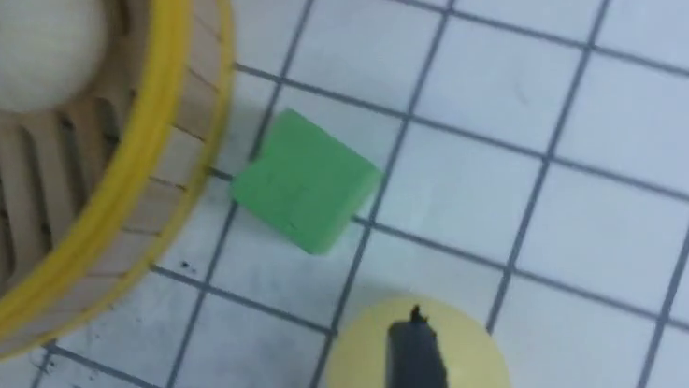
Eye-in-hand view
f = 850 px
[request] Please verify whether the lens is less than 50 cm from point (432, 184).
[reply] yes
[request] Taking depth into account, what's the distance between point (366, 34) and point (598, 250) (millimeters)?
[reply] around 106 mm
